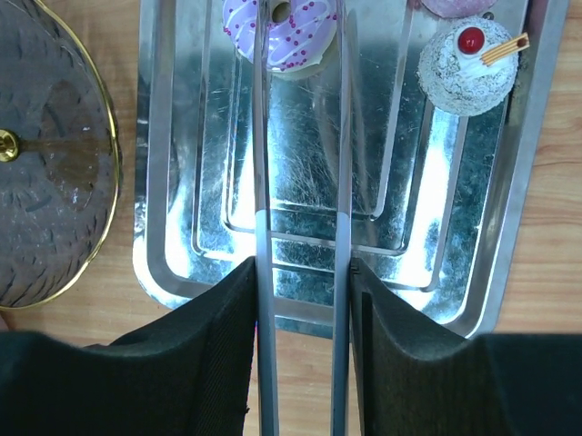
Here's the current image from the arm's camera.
From this camera angle, which side of the purple doughnut seen at 299,32 should you avoid searching to find the cherry cupcake seen at 466,54: left or right?
Answer: left
If a text caption were centered exactly between the cherry cupcake seen at 466,54 and the purple doughnut seen at 299,32, on which side of the caption would the cherry cupcake seen at 466,54 be: right or left?
Answer: right
Scanning sideways across the image, starting from which edge, right or left, would the steel tray seen at 486,227 turn up later?
Answer: left
